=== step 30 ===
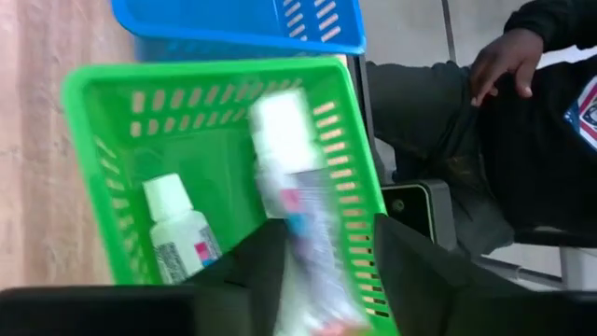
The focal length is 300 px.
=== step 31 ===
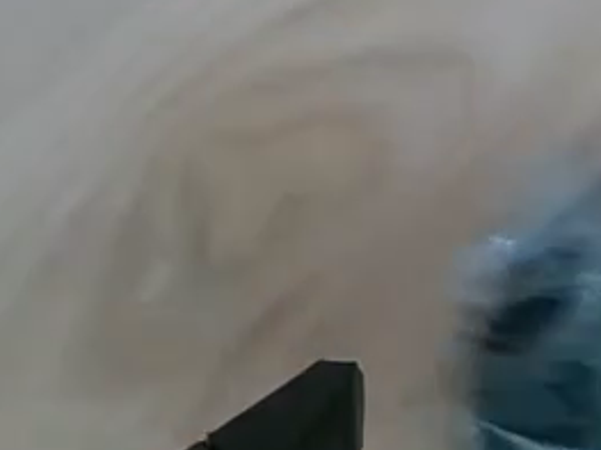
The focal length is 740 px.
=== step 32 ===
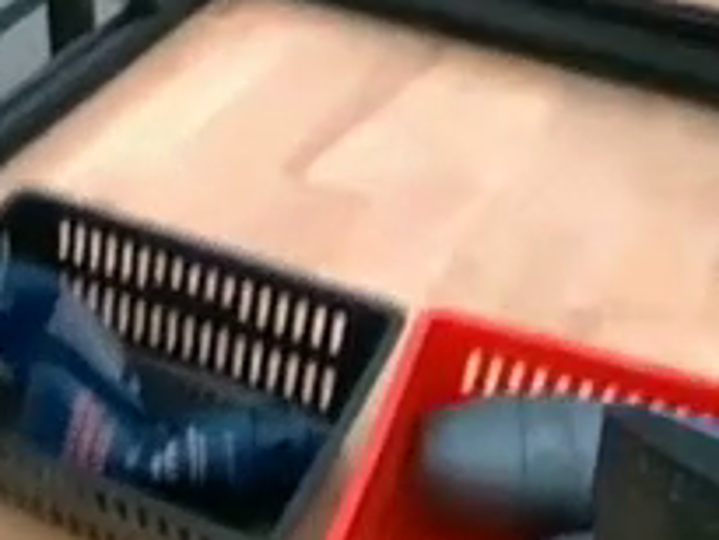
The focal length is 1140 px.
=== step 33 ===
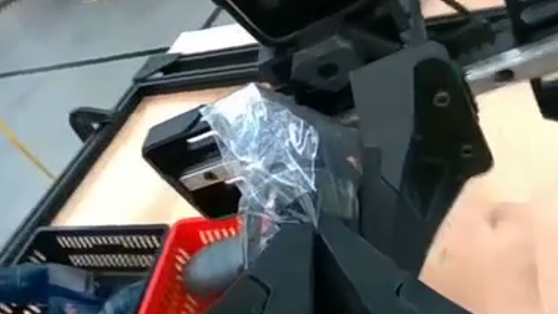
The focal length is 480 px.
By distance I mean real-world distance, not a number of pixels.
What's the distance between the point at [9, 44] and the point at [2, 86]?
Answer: 0.974 metres
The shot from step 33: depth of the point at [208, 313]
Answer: 0.063 metres
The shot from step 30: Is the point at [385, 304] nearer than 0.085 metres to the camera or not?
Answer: no
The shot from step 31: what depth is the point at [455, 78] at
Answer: 0.124 metres
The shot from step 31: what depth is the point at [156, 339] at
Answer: 0.127 metres
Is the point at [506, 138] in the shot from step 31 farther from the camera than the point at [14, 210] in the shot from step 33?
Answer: no
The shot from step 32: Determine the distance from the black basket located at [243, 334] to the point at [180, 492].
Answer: 0.070 metres
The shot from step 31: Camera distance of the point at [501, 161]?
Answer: 0.127 metres
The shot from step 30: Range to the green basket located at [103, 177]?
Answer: 0.085 metres
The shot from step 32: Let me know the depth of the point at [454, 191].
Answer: 0.538 metres
